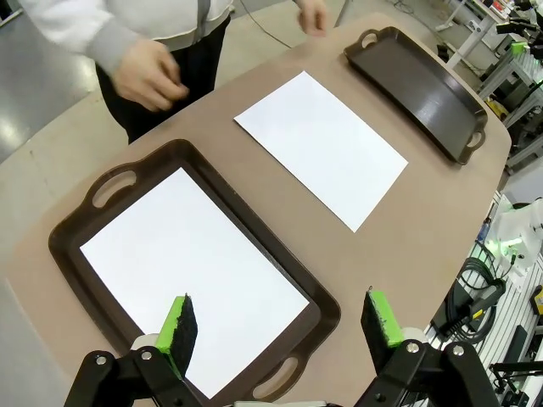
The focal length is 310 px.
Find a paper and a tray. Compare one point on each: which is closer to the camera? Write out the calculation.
Paper: pixel (304, 126), depth ≈ 56.7 cm
Tray: pixel (385, 55), depth ≈ 70.3 cm
Compare the depths: 56.7 < 70.3
Closer to the camera: paper
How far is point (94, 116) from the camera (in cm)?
145.7
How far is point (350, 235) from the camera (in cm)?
50.8
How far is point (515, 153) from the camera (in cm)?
181.8
